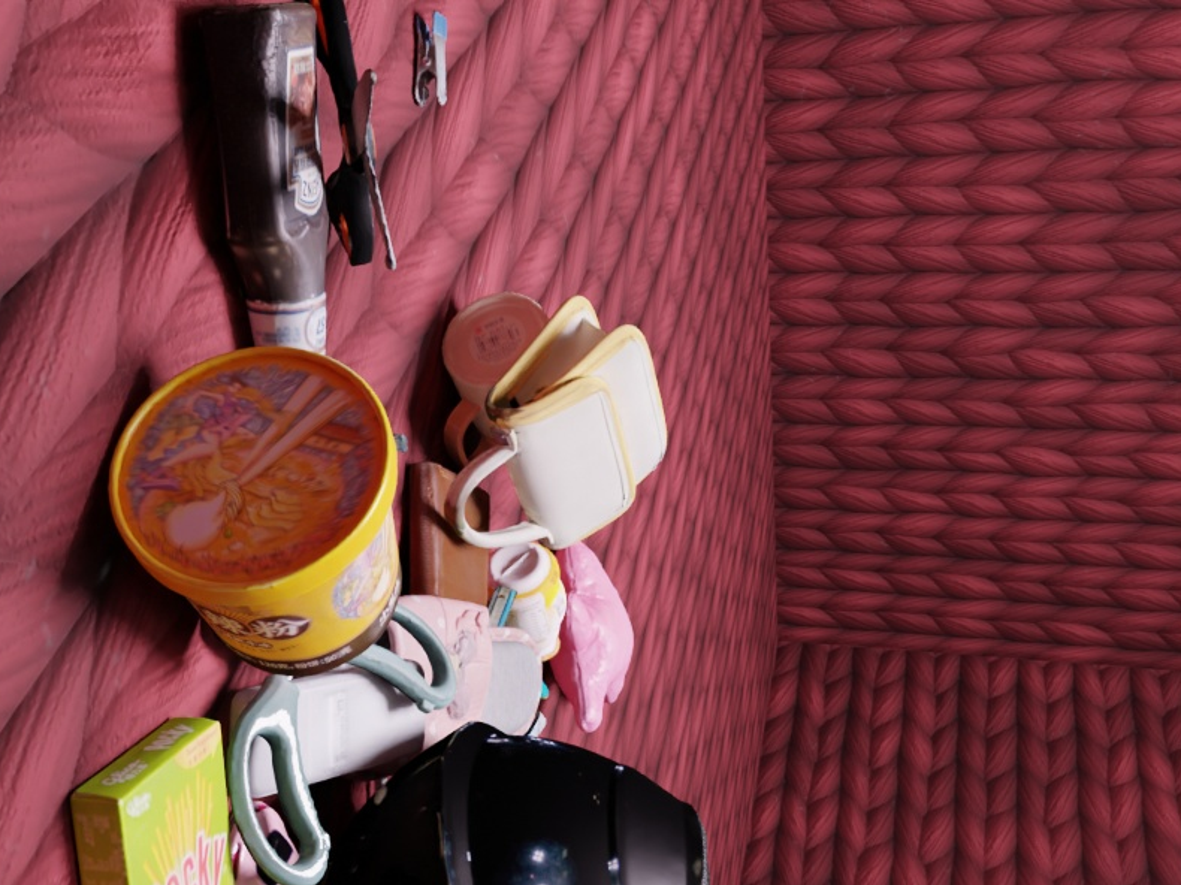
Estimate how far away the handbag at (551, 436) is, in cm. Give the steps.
Opposite edges: (634, 326), (487, 548)
True span ≈ 18.2 cm
Apparent span = √((634 - 487)² + (548 - 326)²) = 266 px
Focal length ≈ 1370 px
Distance = focal length · true span / apparent span = 1370 · 18.2 / 266 = 93.7 cm
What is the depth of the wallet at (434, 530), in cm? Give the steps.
Opposite edges: (439, 463), (439, 597)
True span ≈ 9.3 cm
Apparent span = 597 - 463 = 134 px
Distance = focal length · true span / apparent span = 1370 · 9.3 / 134 = 95.1 cm
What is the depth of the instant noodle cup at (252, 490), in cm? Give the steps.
Opposite edges: (265, 346), (265, 671)
True span ≈ 14.3 cm
Apparent span = 671 - 346 = 325 px
Distance = focal length · true span / apparent span = 1370 · 14.3 / 325 = 60.3 cm
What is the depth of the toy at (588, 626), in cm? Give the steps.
Opposite edges: (593, 552), (584, 731)
True span ≈ 16.8 cm
Apparent span = √((593 - 584)² + (731 - 552)²) = 179 px
Distance = focal length · true span / apparent span = 1370 · 16.8 / 179 = 128.6 cm
